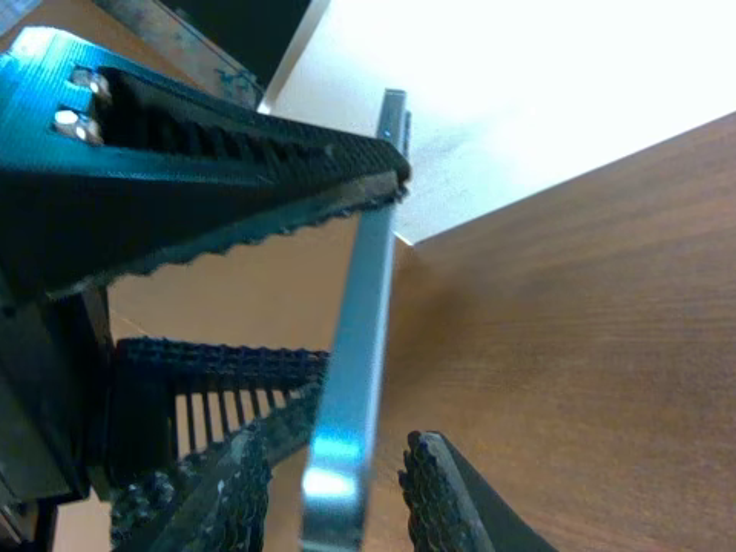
Input: Ranking pixel column 23, row 459 and pixel column 221, row 385 by distance from the camera, which comes out farther? Reply in plain English.
Output: Of pixel column 23, row 459 and pixel column 221, row 385, the one with the larger depth is pixel column 221, row 385.
Input: Report the depth difference of pixel column 491, row 451 with respect to pixel column 118, row 405. Reply in plain English.
Output: The additional distance from the camera to pixel column 491, row 451, beyond pixel column 118, row 405, is 30.1 cm.
Input: What's nearer the camera in this picture, pixel column 704, row 325 or pixel column 442, row 451? Reply in plain English.
Output: Between pixel column 704, row 325 and pixel column 442, row 451, the one more in the foreground is pixel column 442, row 451.
Input: Depth to pixel column 264, row 49, please. Reply in plain English.
Output: The depth of pixel column 264, row 49 is 81.4 cm.
